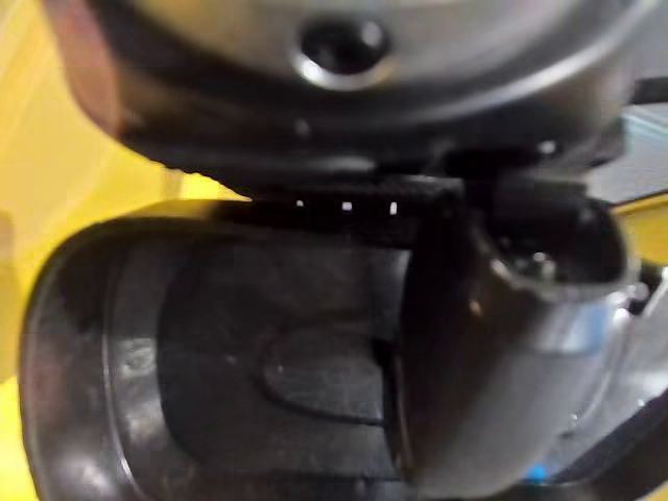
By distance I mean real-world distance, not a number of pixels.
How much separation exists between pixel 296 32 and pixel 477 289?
0.121ft

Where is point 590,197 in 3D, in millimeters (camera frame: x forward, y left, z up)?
(43, -33, 10)

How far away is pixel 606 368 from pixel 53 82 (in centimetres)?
24.1

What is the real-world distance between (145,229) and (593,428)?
0.534 ft

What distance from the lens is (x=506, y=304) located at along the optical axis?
38mm

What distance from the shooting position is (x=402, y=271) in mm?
75

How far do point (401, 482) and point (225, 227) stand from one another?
87mm

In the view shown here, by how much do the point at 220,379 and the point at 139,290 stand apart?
33 mm

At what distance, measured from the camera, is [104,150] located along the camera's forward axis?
0.545ft

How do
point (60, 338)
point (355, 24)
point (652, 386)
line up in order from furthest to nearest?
1. point (652, 386)
2. point (60, 338)
3. point (355, 24)

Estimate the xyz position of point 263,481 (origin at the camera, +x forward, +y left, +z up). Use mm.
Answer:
(94, 25, -63)

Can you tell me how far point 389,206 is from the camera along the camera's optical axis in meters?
0.067

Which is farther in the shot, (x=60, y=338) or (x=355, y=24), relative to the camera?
(x=60, y=338)

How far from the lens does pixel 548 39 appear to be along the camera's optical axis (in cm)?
3.5

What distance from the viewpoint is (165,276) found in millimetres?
83

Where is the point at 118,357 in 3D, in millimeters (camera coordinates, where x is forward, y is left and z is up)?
(90, 66, -25)

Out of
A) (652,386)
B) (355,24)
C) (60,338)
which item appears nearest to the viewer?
(355,24)

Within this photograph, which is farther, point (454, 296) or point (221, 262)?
point (221, 262)

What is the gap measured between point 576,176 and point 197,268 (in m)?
0.083

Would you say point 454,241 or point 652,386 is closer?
point 454,241

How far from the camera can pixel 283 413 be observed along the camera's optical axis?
0.291 ft

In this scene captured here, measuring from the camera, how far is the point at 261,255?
3.02 inches

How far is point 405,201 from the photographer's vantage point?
0.206ft
